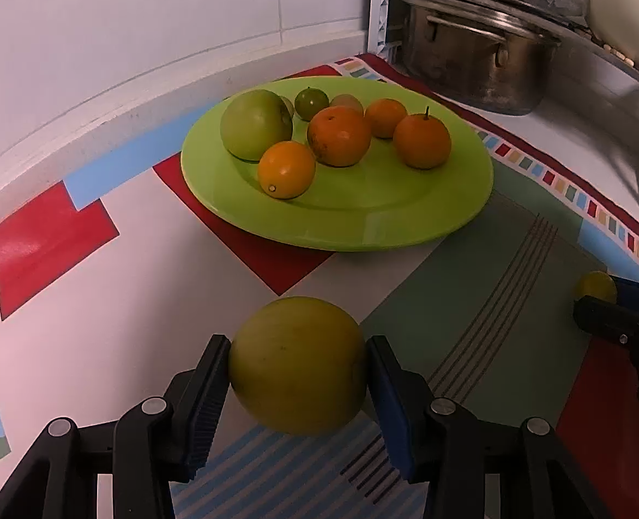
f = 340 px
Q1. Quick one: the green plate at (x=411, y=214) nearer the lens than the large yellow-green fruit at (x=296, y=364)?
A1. No.

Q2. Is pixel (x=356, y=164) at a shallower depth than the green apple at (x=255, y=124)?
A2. No.

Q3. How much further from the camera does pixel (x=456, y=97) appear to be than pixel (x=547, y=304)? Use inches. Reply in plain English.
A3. Relative to the camera, pixel (x=456, y=97) is deeper than pixel (x=547, y=304) by 6.3 inches.

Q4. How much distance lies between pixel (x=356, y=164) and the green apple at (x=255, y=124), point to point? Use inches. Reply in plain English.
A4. As the crow flies, pixel (x=356, y=164) to the green apple at (x=255, y=124) is 2.9 inches.

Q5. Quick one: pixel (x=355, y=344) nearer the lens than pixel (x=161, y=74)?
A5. Yes.

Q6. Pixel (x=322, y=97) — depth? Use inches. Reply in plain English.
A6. The camera's distance to pixel (x=322, y=97) comes out to 9.8 inches.

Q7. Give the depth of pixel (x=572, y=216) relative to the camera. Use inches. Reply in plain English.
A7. The depth of pixel (x=572, y=216) is 8.2 inches.

